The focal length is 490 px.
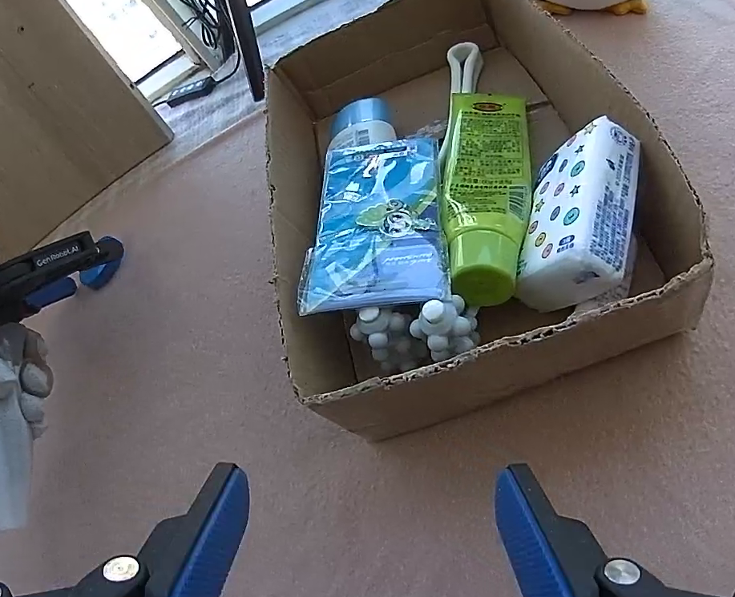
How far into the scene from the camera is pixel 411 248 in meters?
0.200

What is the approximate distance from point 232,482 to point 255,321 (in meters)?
0.194

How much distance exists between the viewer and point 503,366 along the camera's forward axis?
0.165m

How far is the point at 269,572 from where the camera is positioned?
0.210m

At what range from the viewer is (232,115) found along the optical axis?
43.2 cm

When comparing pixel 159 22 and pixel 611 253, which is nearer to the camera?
pixel 611 253

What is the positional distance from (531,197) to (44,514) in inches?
15.61

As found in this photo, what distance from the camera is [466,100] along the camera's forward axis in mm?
269

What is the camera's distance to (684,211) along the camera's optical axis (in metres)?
0.158

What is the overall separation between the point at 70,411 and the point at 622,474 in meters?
0.378

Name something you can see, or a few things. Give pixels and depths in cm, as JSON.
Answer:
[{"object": "green tube", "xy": [484, 190], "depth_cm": 22.0}, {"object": "white tissue pack", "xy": [584, 214], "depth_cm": 16.4}, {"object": "blue packet", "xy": [376, 226], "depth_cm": 21.2}, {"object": "cardboard box", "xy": [534, 376], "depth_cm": 18.1}]

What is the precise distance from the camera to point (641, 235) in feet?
0.679

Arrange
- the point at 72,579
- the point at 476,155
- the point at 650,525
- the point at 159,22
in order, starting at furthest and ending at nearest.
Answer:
the point at 159,22 → the point at 72,579 → the point at 476,155 → the point at 650,525

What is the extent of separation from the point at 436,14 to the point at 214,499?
1.067ft

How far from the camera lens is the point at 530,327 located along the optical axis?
0.213 metres

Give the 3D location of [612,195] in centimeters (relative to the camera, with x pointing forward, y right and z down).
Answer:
(17.0, 9.3, -4.1)

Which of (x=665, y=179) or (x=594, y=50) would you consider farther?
(x=594, y=50)

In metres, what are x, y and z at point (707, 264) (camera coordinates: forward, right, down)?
(0.136, 0.112, -0.014)
